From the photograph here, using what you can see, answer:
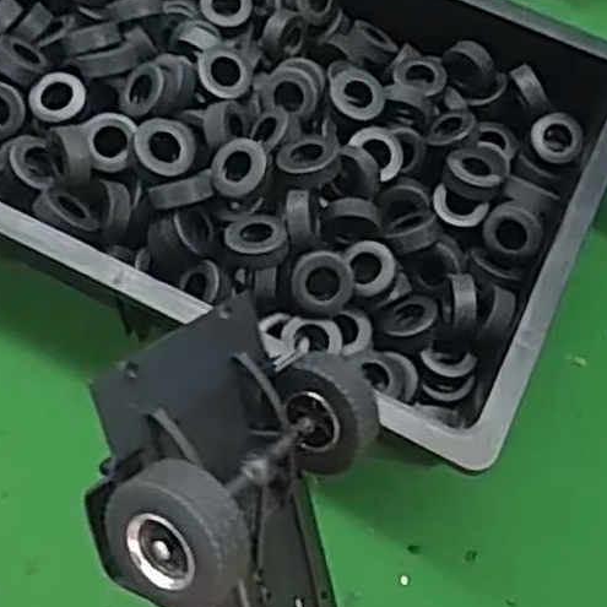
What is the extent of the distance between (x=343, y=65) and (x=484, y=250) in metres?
0.162

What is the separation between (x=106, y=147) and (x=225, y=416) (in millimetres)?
315

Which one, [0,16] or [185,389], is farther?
[0,16]

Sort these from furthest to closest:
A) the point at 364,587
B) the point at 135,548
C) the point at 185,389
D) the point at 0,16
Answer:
the point at 0,16 > the point at 364,587 > the point at 185,389 > the point at 135,548

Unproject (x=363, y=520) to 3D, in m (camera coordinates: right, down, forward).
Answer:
(0.036, 0.129, 0.539)

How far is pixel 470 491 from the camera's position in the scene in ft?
1.797

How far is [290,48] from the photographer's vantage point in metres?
0.633

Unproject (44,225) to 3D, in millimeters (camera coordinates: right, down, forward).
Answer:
(-148, -45, 515)

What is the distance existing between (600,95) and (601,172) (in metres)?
0.087

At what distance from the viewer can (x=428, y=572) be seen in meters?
0.528

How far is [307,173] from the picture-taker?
530 mm

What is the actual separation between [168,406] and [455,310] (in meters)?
0.303

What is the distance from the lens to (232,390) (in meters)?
0.281

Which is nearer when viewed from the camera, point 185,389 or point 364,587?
point 185,389

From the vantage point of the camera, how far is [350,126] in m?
0.580

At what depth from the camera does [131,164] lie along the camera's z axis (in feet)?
1.785

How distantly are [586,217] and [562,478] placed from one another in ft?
0.541

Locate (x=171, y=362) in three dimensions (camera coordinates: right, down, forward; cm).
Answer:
(-3.8, 1.7, 25.7)

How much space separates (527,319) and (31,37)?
37.9cm

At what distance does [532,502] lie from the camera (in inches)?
21.73

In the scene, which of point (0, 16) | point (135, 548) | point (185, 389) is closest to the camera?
point (135, 548)

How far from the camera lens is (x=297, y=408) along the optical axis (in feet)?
0.958

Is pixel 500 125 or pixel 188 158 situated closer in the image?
pixel 188 158
